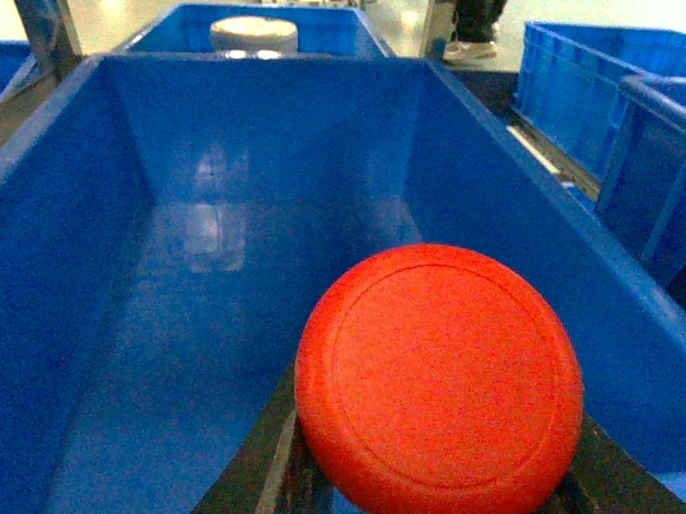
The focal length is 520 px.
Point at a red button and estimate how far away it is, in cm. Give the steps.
Location: (439, 379)
Endpoints: (294, 384), (582, 384)
Size in the image = 582 - 294 = 288 px
True size ≈ 3.7 cm
Depth = focal length × true size / size in the image = 520 × 3.7 / 288 = 6.7 cm
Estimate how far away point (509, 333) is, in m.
0.066
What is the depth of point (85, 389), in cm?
37.9
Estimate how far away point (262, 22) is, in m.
0.864
